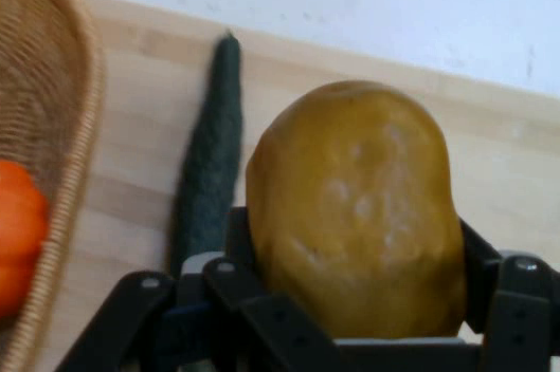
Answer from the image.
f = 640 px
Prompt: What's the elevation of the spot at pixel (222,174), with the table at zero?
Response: 3.0 cm

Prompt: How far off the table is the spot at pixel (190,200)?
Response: 3.2 cm

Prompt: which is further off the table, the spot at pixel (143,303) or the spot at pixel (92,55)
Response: the spot at pixel (143,303)

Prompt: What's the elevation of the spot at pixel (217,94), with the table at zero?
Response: 2.5 cm

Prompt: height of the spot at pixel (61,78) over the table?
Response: 1.8 cm

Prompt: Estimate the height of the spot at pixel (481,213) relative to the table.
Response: 0.0 cm

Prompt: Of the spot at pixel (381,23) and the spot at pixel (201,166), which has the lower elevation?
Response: the spot at pixel (381,23)

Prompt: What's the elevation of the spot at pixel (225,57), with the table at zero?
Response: 2.1 cm

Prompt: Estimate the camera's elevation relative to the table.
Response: 34.9 cm

